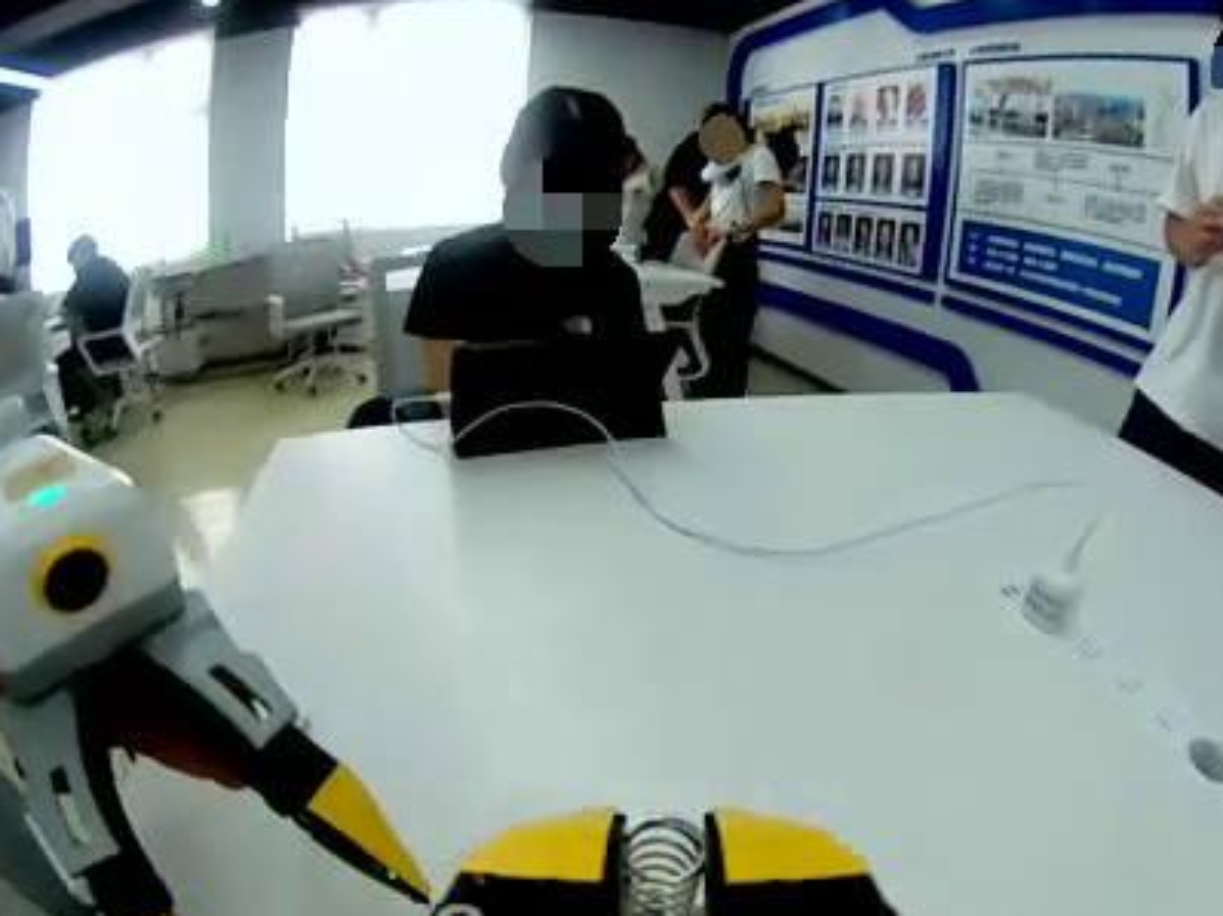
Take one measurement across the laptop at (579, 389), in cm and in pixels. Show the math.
Actual size ≈ 21.4 cm
Edge pixels: (453, 402), (660, 382)
Size in pixels = sqrt((660 - 453)^2 + (402 - 382)^2) = 208 px
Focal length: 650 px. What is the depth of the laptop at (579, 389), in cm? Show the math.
Depth = focal length * actual size / size in pixels = 650 * 21.4 / 208 = 66.9 cm
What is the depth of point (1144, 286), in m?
1.676
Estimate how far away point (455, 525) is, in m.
0.502
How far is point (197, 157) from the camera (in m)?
3.081
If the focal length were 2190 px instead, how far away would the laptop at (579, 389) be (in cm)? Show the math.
Depth = focal length * actual size / size in pixels = 2190 * 21.4 / 208 = 225.3 cm
